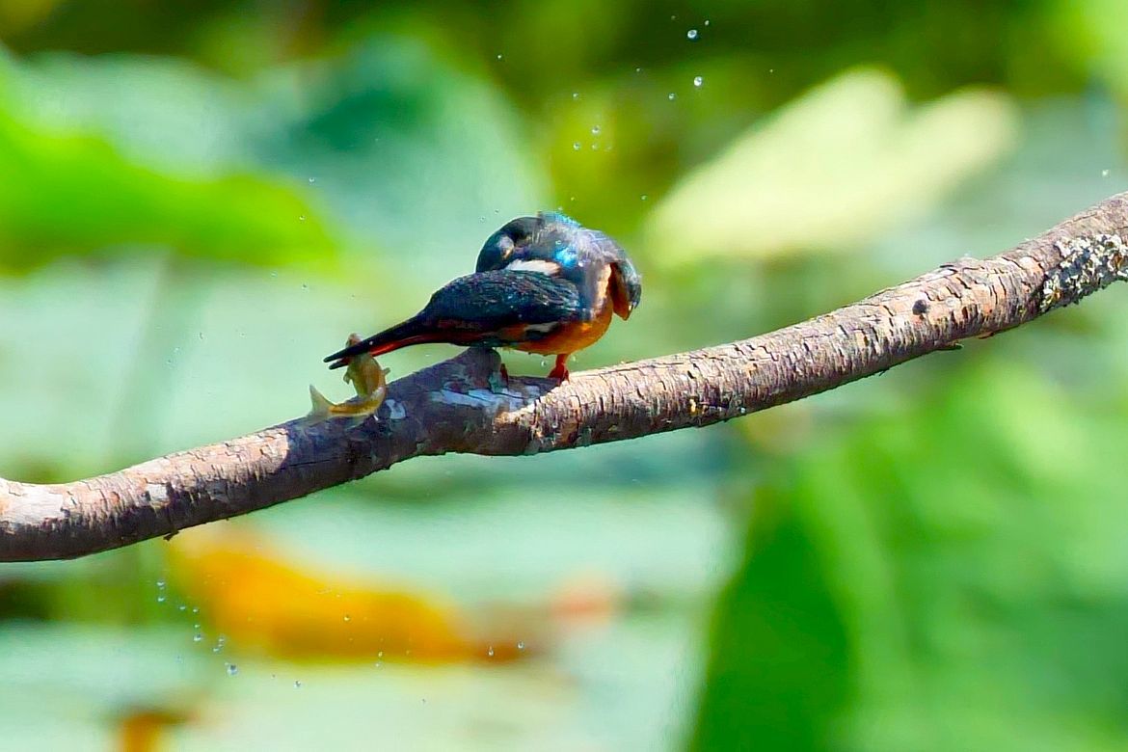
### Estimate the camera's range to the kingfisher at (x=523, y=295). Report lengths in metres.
0.743 metres

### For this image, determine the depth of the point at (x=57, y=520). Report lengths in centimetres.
66.2 centimetres

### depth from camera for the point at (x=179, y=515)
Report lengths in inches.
26.7 inches

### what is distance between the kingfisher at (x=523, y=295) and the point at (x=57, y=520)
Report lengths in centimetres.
19.4 centimetres

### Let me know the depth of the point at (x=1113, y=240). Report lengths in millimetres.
863 millimetres

